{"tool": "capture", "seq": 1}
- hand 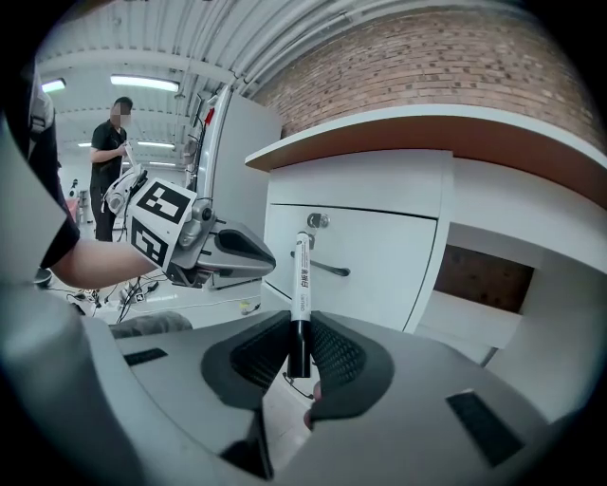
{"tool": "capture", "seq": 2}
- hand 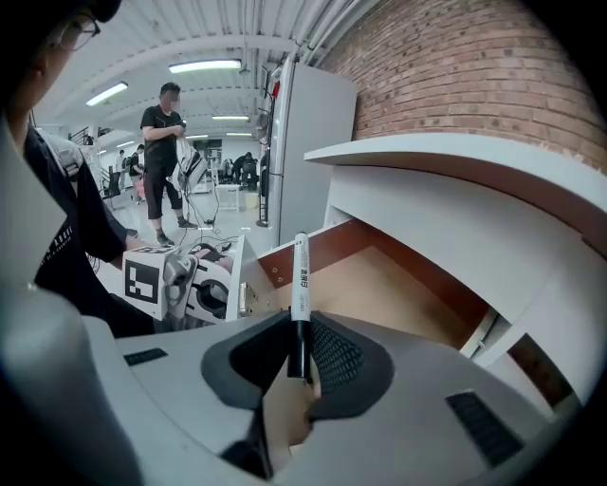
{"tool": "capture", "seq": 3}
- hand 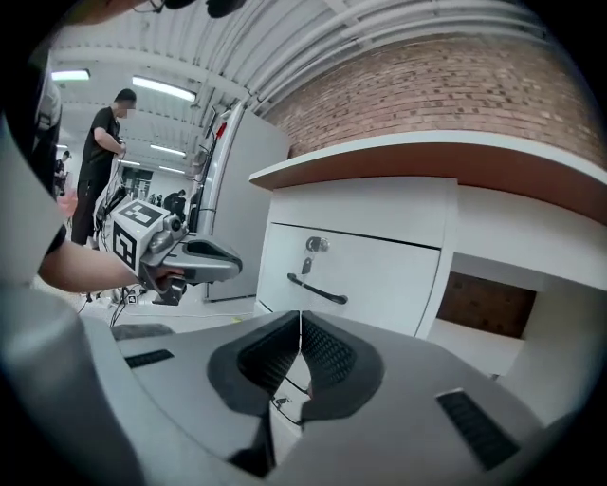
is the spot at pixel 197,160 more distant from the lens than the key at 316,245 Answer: Yes.
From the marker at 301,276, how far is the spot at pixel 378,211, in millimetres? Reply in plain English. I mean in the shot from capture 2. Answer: I get 137 mm.
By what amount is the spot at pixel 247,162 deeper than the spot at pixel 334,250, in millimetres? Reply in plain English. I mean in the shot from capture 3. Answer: I'd say 765 mm.
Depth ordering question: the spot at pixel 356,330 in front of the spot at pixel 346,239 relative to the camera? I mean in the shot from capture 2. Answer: Yes.
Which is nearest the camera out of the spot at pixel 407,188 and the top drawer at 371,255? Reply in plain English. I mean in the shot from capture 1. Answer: Looks like the spot at pixel 407,188.
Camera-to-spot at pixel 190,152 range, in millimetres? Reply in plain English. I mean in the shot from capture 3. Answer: About 3756 mm from the camera.
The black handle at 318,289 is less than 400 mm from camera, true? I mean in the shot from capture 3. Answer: Yes.
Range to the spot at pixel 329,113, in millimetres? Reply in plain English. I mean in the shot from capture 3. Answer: It's roughly 989 mm from the lens.
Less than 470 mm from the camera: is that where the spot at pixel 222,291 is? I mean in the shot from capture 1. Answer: No.
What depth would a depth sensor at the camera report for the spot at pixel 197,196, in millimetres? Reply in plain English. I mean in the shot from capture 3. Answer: Looks like 1579 mm.
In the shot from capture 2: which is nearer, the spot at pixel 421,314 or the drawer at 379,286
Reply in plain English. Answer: The spot at pixel 421,314 is in front.
